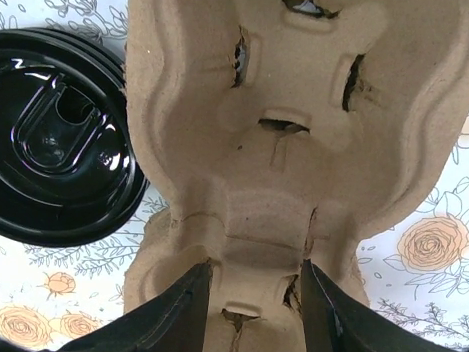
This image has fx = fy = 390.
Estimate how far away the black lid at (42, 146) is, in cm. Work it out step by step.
Actual size ≈ 9.0 cm
Endpoints: (42, 29), (42, 245)
Size in pixels = 245 - 29 = 216 px
Distance from the camera = focal length * actual size / size in pixels = 390 * 9.0 / 216 = 16.2 cm
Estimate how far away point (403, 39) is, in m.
0.129
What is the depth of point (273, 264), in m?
0.152
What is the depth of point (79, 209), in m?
0.177
